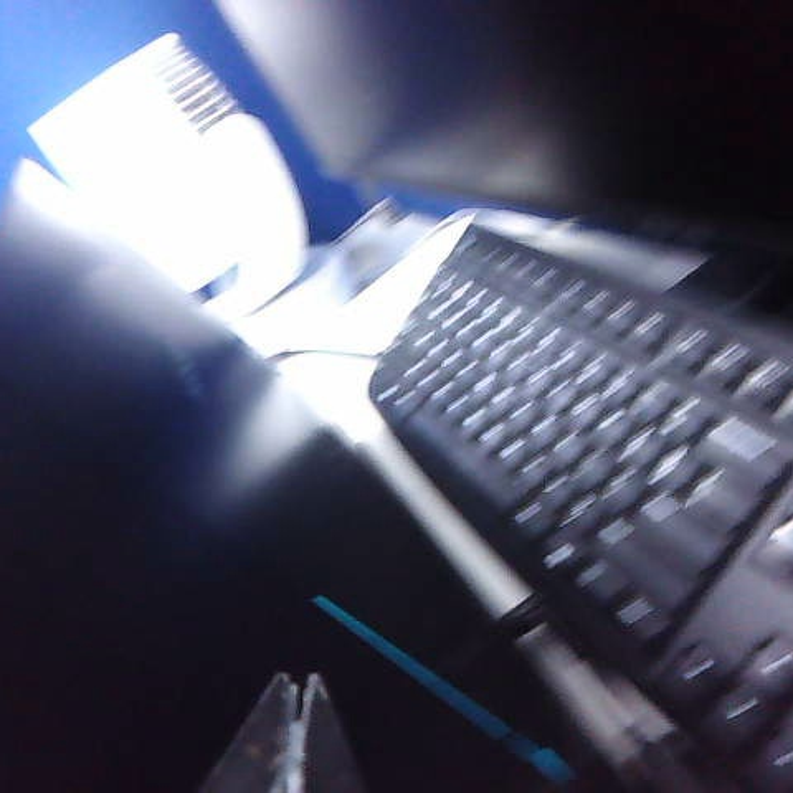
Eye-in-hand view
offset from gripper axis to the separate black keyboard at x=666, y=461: 12.6 cm to the right / 10.1 cm down.
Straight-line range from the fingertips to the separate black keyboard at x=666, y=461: 24.6 cm.
